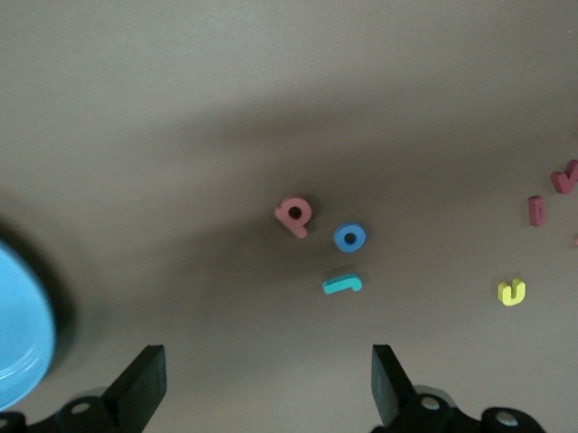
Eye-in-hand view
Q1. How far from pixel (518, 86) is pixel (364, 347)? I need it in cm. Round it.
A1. Going straight from pixel (364, 347) to pixel (518, 86) covers 26 cm.

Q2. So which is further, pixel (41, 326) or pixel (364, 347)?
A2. Comparing pixel (41, 326) with pixel (364, 347), the object at greater depth is pixel (364, 347).

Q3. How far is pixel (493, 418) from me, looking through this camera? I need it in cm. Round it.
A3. The z-distance from the camera to pixel (493, 418) is 10 cm.

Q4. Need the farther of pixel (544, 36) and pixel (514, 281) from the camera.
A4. Out of pixel (544, 36) and pixel (514, 281), the one further from the camera is pixel (514, 281).

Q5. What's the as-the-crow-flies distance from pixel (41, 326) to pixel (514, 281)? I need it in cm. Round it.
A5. The distance of pixel (41, 326) from pixel (514, 281) is about 42 cm.

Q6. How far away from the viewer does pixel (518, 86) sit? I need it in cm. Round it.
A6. As far as I can tell, pixel (518, 86) is 27 cm from the camera.

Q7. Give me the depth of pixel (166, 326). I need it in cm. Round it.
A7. The depth of pixel (166, 326) is 31 cm.

